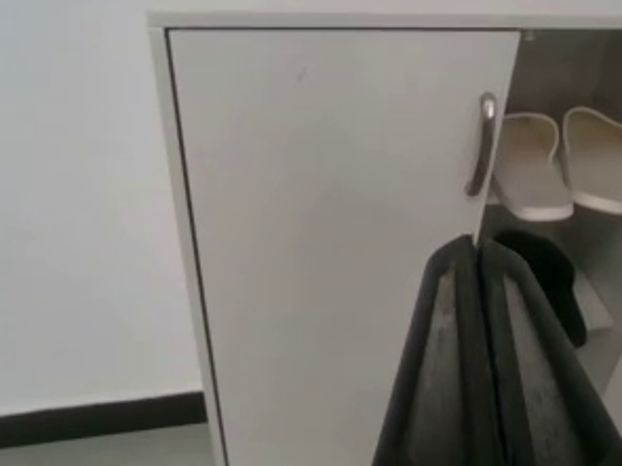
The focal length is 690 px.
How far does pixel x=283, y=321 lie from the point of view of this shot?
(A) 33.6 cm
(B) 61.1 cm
(B)
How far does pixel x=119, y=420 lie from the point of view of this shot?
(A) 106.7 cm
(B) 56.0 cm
(A)
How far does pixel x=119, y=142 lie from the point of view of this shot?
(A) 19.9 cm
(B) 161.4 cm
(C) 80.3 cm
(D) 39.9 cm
(C)
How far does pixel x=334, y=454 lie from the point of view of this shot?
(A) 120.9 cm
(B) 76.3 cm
(B)
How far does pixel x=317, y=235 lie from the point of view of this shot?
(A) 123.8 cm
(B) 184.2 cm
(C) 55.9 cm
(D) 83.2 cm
(C)
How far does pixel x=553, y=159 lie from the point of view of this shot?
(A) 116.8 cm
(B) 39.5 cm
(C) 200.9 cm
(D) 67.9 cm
(D)
